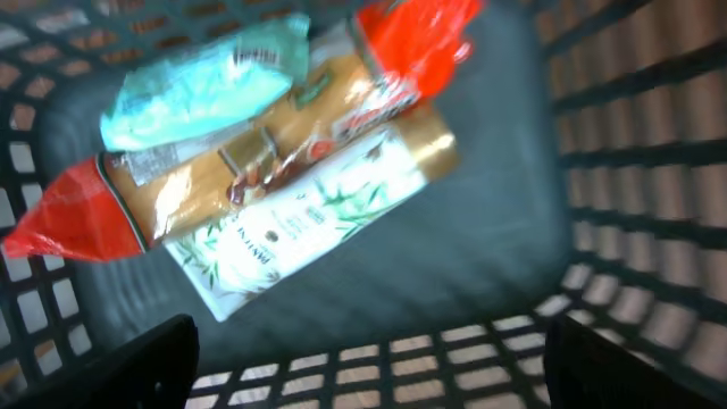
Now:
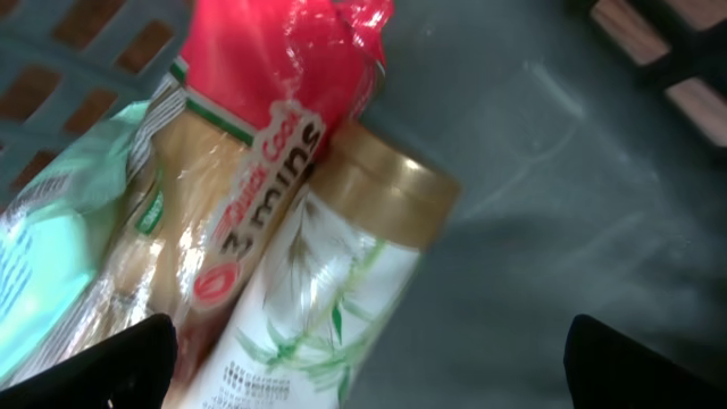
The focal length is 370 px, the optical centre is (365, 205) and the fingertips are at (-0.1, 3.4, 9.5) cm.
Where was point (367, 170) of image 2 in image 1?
[426, 133]
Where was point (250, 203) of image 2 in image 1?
[364, 120]
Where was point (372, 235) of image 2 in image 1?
[415, 162]
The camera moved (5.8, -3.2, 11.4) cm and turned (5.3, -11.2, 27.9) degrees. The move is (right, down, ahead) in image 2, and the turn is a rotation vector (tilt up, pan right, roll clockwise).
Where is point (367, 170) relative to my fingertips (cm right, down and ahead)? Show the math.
Match in image 1: (426, 133)
Lens distortion: small
With the camera's turn undone = (426, 133) rotated by (-5.3, 11.2, -27.9) degrees = (464, 126)
Shift in x = 464 - 367 = 97 px
Pixels from centre = 464 - 365 = 99 px
Depth = (focal length · move right - pixels from centre · move ahead) / shift = (370 · 5.8 - 99 · 11.4) / 97 = (2146 - 1128.6) / 97 = 1017.4 / 97 = 10.5 cm
Right of the camera = (x - centre x) · depth / focal length = (367 - 365) · 10.5 / 370 = 0.1 cm
Down from the camera = (y - centre y) · depth / focal length = (170 - 205) · 10.5 / 370 = -1.0 cm
Offset = (right, down, depth) - fingertips = (0.1, -1.0, 10.5) - (-0.1, 3.4, 9.5) = (0.2, -4.4, 1.0) cm
Is that point where the fingertips would close? no
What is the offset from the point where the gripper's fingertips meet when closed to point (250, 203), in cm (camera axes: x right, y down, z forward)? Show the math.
Match in image 1: (364, 120)
Lens distortion: small
With the camera's turn undone = (364, 120) rotated by (-5.3, 11.2, -27.9) degrees = (402, 147)
Shift in x = 402 - 250 = 152 px
Pixels from centre = 402 - 365 = 37 px
Depth = (focal length · move right - pixels from centre · move ahead) / shift = (370 · 5.8 - 37 · 11.4) / 152 = (2146 - 421.8) / 152 = 1724.2 / 152 = 11.3 cm
Right of the camera = (x - centre x) · depth / focal length = (250 - 365) · 11.3 / 370 = -3.5 cm
Down from the camera = (y - centre y) · depth / focal length = (203 - 205) · 11.3 / 370 = -0.1 cm
Offset = (right, down, depth) - fingertips = (-3.5, -0.1, 11.3) - (-0.1, 3.4, 9.5) = (-3.4, -3.5, 1.8) cm
Is that point where the fingertips would close? no
